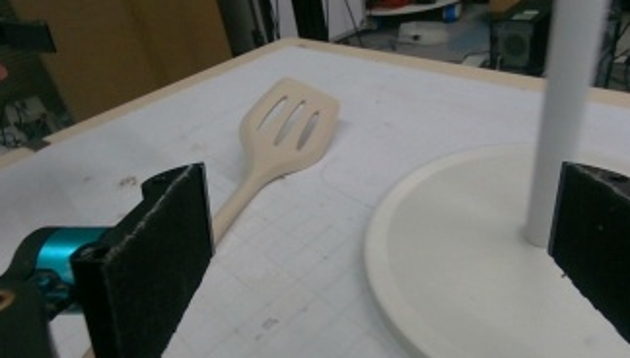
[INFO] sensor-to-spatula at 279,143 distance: 15.0 inches
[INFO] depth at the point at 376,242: 10.3 inches
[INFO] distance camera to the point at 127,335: 2.6 inches
